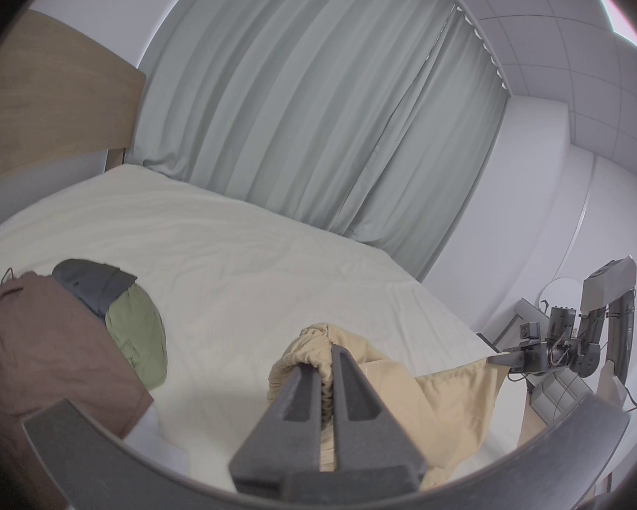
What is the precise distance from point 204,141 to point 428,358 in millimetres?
1334

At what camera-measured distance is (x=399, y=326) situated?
578mm

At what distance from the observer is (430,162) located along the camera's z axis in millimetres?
1322

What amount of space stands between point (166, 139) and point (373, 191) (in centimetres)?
136.4

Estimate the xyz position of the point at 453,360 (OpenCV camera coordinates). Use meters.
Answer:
(0.451, 0.359, 0.504)

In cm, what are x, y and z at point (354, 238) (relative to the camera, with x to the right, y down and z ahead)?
(28.0, -12.7, 147.3)

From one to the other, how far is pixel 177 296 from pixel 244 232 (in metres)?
0.417

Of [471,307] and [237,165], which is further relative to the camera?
[471,307]

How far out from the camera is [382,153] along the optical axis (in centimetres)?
114.9

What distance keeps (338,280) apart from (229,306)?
42.2cm

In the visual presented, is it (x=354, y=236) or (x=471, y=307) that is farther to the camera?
(x=471, y=307)

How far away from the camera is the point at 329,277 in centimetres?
69.2

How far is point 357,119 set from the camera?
1.026 meters

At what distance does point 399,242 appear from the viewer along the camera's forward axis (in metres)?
1.677

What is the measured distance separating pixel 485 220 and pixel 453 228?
1.191 feet

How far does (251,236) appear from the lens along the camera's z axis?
0.689 metres

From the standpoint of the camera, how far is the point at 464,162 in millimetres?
1432

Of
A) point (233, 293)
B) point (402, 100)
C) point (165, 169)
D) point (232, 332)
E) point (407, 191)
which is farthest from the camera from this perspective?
point (407, 191)

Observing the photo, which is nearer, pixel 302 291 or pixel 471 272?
pixel 302 291

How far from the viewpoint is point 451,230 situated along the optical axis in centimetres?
179.5

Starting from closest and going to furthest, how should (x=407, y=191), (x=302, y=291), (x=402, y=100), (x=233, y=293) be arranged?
(x=233, y=293), (x=302, y=291), (x=402, y=100), (x=407, y=191)

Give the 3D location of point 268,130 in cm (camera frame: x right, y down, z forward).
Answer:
(-27.6, -68.5, 90.8)

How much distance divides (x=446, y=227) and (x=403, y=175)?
0.885 meters
